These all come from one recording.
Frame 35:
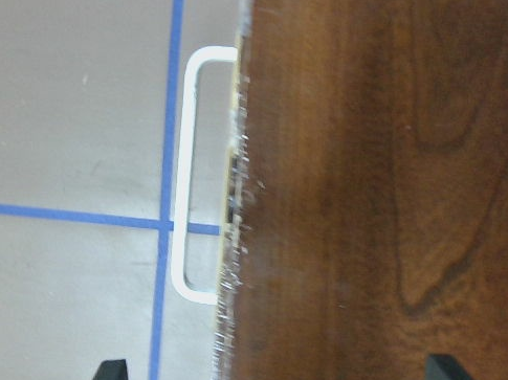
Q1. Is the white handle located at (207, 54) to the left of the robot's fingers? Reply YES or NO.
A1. YES.

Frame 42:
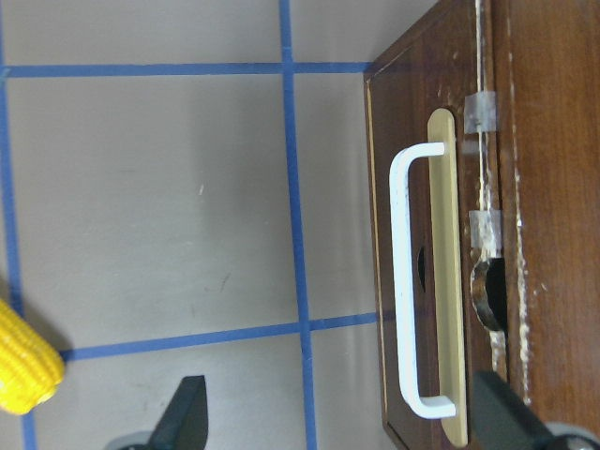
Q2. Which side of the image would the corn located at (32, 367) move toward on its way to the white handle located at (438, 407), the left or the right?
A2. Right.

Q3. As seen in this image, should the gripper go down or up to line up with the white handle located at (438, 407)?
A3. Down.

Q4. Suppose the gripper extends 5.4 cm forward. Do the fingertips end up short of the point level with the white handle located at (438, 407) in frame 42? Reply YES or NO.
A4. YES.

